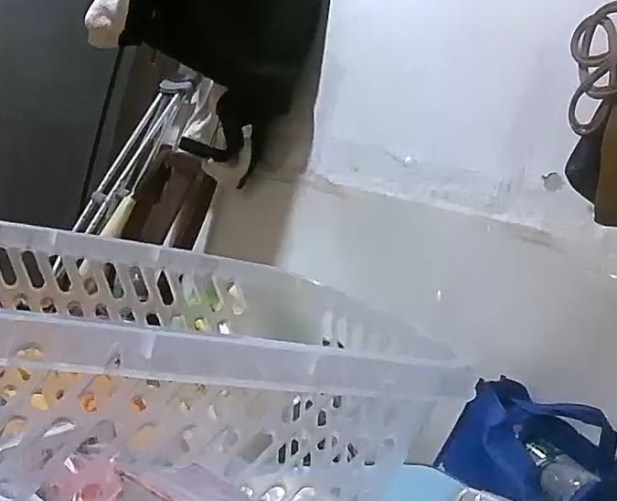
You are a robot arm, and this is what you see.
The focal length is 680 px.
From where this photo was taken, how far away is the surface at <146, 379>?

216 mm

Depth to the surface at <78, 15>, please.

2530 mm

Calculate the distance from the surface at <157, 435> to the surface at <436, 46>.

1088 mm

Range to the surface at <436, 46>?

1189 mm

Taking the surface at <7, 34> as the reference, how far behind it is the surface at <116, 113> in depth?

377 mm

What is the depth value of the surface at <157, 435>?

238 mm

